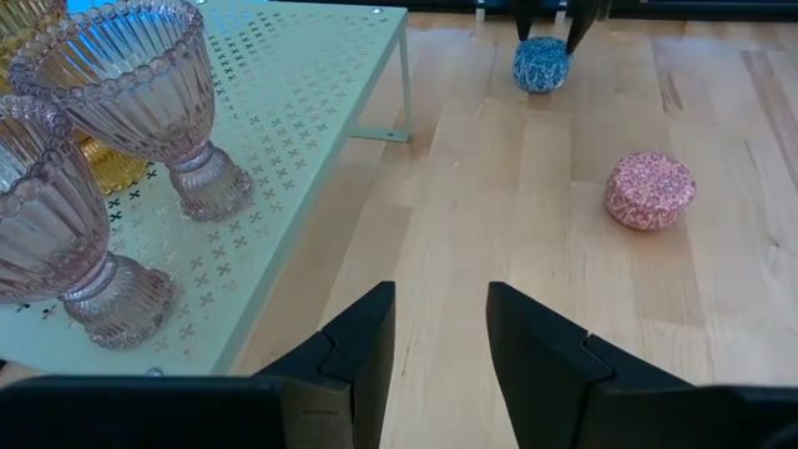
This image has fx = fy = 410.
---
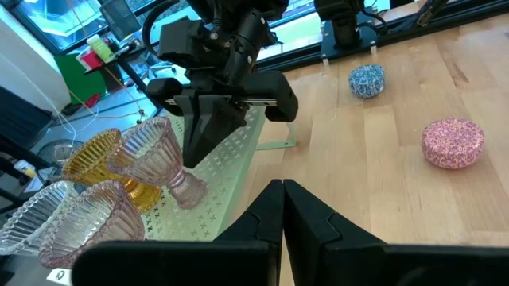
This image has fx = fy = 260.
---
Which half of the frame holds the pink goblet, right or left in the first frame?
Left.
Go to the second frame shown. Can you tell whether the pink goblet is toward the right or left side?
Left.
